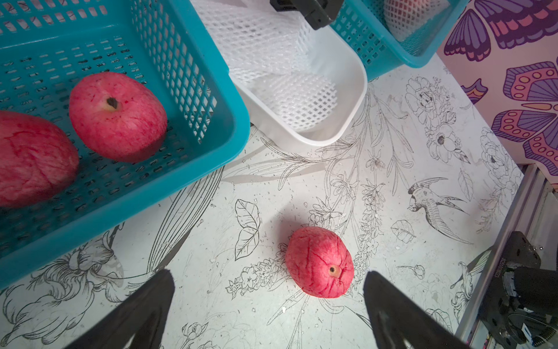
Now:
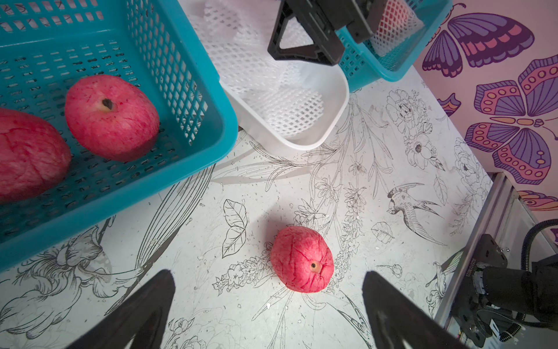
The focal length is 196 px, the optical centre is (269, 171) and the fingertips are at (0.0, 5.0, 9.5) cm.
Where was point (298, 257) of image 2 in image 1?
[316, 261]
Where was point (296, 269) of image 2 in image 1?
[314, 274]
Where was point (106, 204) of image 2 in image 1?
[117, 209]
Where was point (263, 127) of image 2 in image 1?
[275, 122]
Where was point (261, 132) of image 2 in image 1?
[273, 127]
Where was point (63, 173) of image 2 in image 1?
[72, 176]
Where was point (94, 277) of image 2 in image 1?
[106, 281]
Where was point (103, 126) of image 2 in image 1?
[108, 126]
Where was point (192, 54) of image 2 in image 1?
[199, 45]
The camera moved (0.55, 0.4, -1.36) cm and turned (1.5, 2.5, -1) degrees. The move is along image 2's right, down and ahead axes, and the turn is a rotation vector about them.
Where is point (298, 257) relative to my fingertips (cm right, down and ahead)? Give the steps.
Same point in image 1: (316, 261)
Lens distortion: small
With the camera's turn undone = (316, 261) rotated by (-1.5, -2.5, 1) degrees = (306, 267)
Shift in y = 267 - 257 = 10 px
Pixels from centre = 267 - 171 = 96 px
Depth = (focal length × move down - pixels from centre × move ahead) / shift = (196 × 0.4 - 96 × (-1.36)) / 10 = (78.4 - (-130.56)) / 10 = 208.96 / 10 = 20.9 cm
Right of the camera ≈ 3.1 cm
Down from the camera ≈ 8.6 cm
Offset = (right, down, depth) - fingertips = (3.1, 8.6, 20.9) - (0.0, 5.0, 9.5) = (3.1, 3.6, 11.4) cm
Would closing now pinch that exact spot? no
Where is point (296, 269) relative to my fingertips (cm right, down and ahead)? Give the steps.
Same point in image 1: (314, 274)
Lens distortion: small
With the camera's turn undone = (314, 274) rotated by (-1.5, -2.5, 1) degrees = (304, 280)
Shift in y = 280 - 269 = 11 px
Pixels from centre = 280 - 171 = 109 px
Depth = (focal length × move down - pixels from centre × move ahead) / shift = (196 × 0.4 - 109 × (-1.36)) / 11 = (78.4 - (-148.24)) / 11 = 226.64 / 11 = 20.6 cm
Right of the camera ≈ 2.8 cm
Down from the camera ≈ 9.7 cm
Offset = (right, down, depth) - fingertips = (2.8, 9.7, 20.6) - (0.0, 5.0, 9.5) = (2.8, 4.7, 11.1) cm
Would closing now pinch that exact spot? no
